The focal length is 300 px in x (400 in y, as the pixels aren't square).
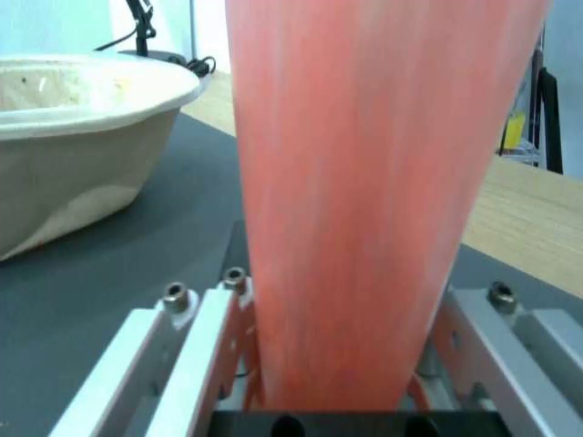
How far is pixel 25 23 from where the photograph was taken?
33.57 inches

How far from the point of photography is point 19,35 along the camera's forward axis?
851 millimetres
